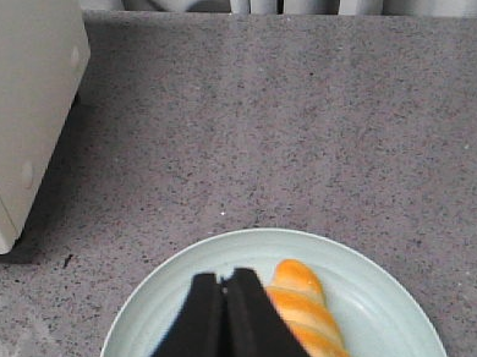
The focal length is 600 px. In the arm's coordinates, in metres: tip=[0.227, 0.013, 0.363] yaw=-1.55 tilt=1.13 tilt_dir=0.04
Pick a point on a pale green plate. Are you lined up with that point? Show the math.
Pale green plate: pixel (394, 344)
Spot straight below the gripper: below the image
Error right in the image: about 0.082 m
Error up in the image: about 0.106 m
Image right, in the arm's axes = (cos(yaw), sin(yaw)) = (cos(-1.55), sin(-1.55)) = (0.021, -1.000)
Image up, in the arm's axes = (-sin(yaw), cos(yaw)) = (1.000, 0.021)
Move = error right * image right + error up * image up = 0.082 * (0.021, -1.000) + 0.106 * (1.000, 0.021) = (0.108, -0.080) m
Target = tip + move = (0.227, 0.013) + (0.108, -0.080) = (0.335, -0.067) m
Length of the move = sqrt(0.108^2 + (-0.080)^2) = 0.134 m
Lined up (within 0.02 m)? 0.134 >= 0.02, so no
